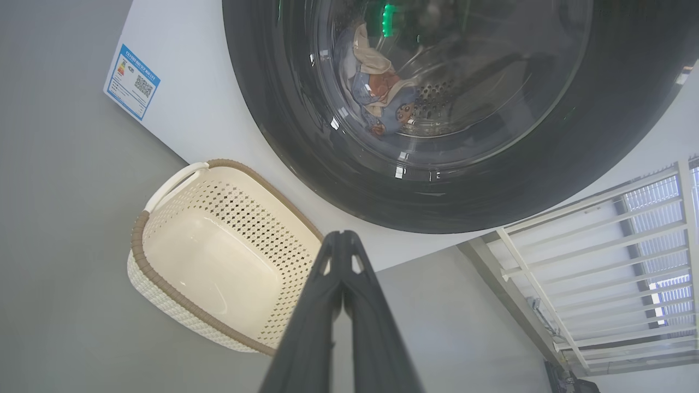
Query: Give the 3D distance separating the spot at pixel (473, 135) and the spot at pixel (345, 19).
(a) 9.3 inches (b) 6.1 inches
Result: (a)
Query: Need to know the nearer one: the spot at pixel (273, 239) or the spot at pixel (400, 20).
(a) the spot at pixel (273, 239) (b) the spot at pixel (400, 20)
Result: (b)
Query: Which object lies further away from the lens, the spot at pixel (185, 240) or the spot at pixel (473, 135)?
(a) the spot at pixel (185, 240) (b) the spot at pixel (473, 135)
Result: (a)
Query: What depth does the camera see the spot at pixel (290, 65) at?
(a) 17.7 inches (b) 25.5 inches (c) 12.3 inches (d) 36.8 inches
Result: (c)
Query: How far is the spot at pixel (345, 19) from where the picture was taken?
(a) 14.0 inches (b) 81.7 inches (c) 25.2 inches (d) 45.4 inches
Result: (a)
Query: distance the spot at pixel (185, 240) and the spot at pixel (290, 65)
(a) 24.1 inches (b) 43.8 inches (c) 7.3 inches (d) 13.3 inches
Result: (d)
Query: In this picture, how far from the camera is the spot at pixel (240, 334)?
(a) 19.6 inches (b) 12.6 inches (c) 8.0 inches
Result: (b)
